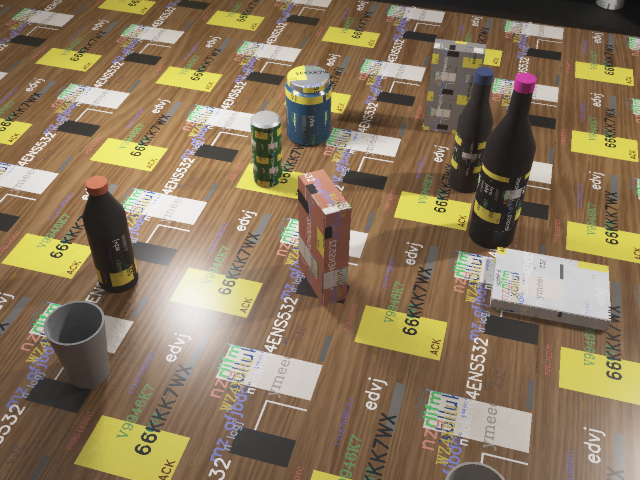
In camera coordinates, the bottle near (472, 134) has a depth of 127.9 centimeters.
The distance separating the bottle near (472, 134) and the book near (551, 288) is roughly 29.8 centimeters.
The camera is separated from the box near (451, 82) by 143.0 centimeters.
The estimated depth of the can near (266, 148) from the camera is 130.6 centimeters.
